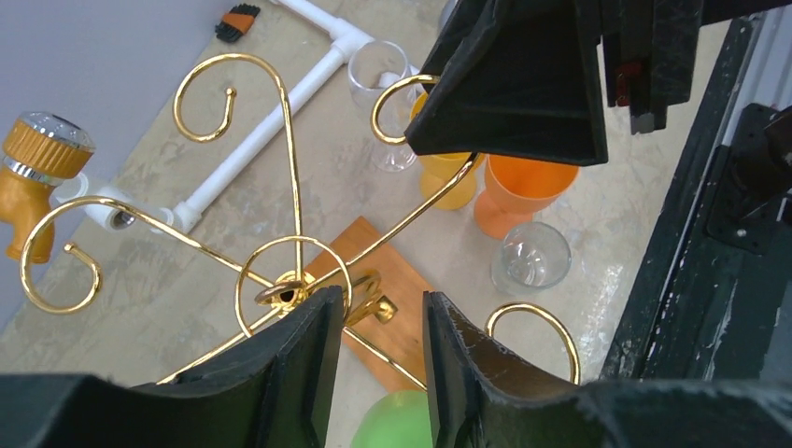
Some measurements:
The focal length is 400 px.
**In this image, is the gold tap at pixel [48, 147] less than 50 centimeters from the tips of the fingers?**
yep

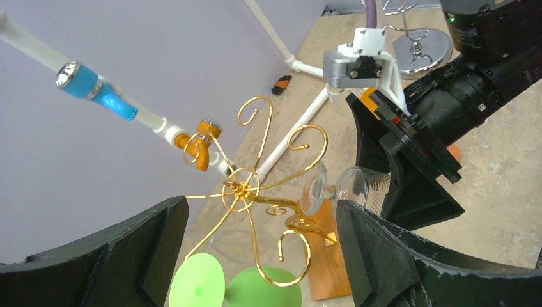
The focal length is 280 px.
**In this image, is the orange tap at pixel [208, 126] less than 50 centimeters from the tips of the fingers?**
yep

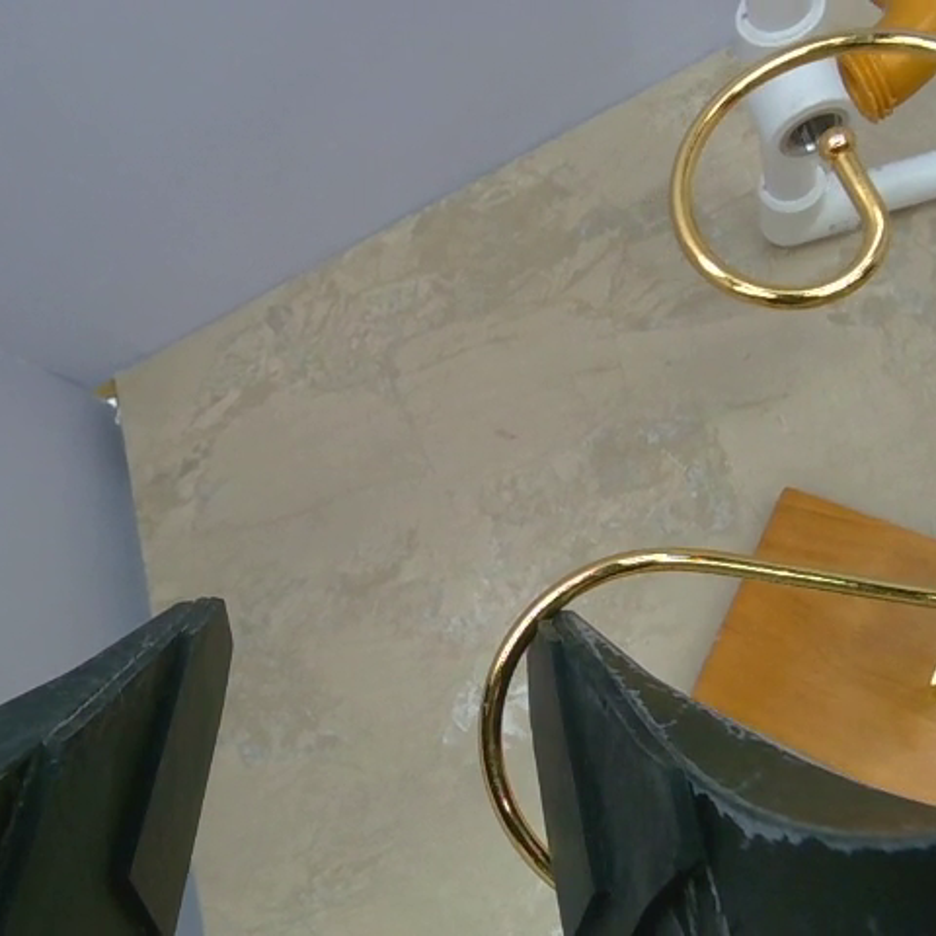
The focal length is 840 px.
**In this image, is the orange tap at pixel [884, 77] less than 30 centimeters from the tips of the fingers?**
yep

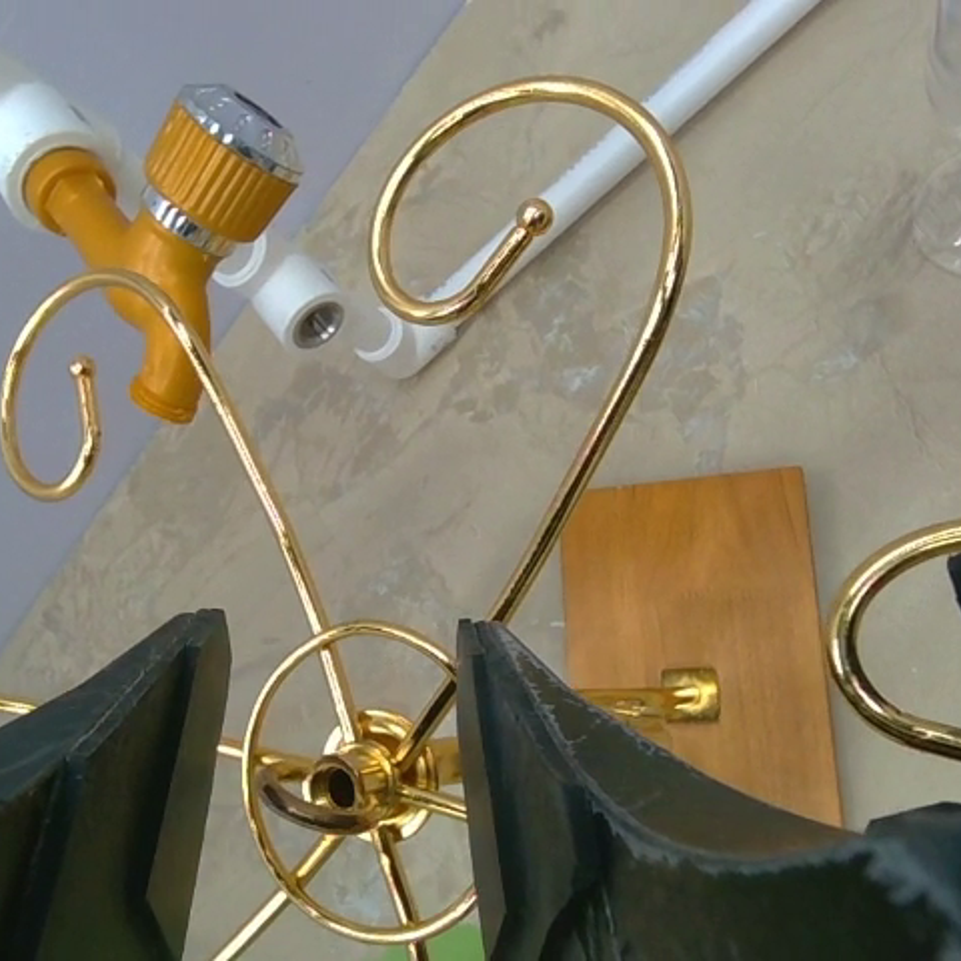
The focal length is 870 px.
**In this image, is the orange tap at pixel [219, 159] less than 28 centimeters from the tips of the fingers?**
yep

